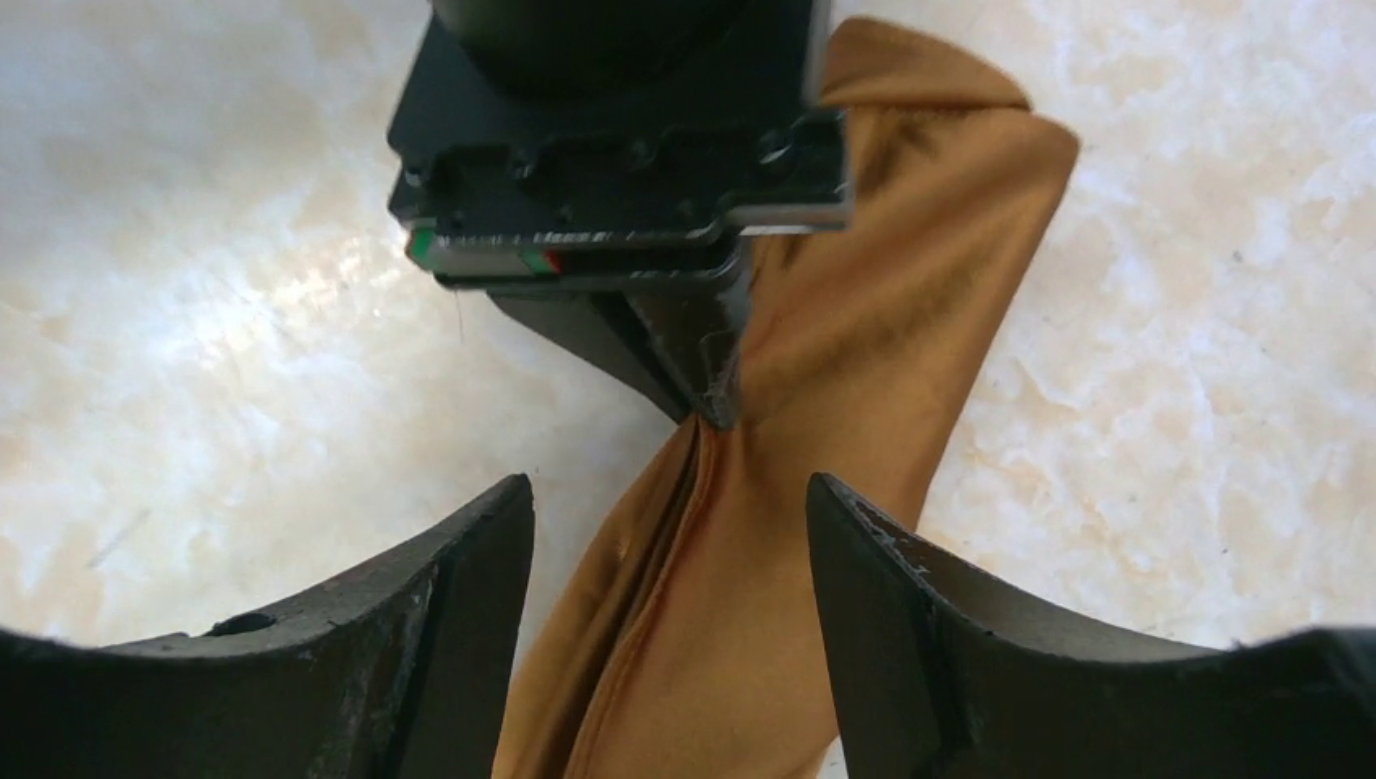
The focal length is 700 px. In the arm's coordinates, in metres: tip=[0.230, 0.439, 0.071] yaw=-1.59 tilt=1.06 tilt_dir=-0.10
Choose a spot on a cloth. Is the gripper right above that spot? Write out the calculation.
Cloth: at (670, 688)
Going straight down, the gripper lands at: (649, 499)
Offset right in the image: about 0.007 m
Offset up in the image: about -0.051 m
Image right, in the arm's axes = (cos(yaw), sin(yaw)) = (cos(-1.59), sin(-1.59)) = (-0.019, -1.000)
Image up, in the arm's axes = (-sin(yaw), cos(yaw)) = (1.000, -0.019)
Move = offset right * image right + offset up * image up = 0.007 * (-0.019, -1.000) + (-0.051) * (1.000, -0.019) = (-0.051, -0.006) m
New position = tip + move = (0.230, 0.439) + (-0.051, -0.006) = (0.179, 0.433) m
Length of the move = sqrt((-0.051)^2 + (-0.006)^2) = 0.051 m
Lined up (within 0.02 m)? 0.051 >= 0.02, so no
